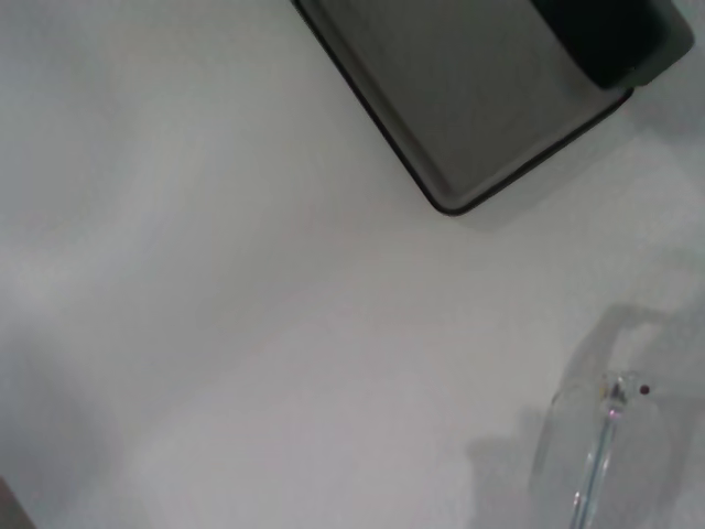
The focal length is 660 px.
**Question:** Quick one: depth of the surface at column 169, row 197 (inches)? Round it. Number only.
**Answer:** 9

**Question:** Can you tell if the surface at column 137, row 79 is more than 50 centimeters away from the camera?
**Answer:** no

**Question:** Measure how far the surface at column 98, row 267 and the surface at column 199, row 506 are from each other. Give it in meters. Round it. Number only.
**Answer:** 0.09

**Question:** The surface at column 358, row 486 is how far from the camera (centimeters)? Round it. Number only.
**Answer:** 22

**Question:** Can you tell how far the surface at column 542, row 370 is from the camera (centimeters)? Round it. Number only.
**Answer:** 21

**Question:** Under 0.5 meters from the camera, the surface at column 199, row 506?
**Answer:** yes

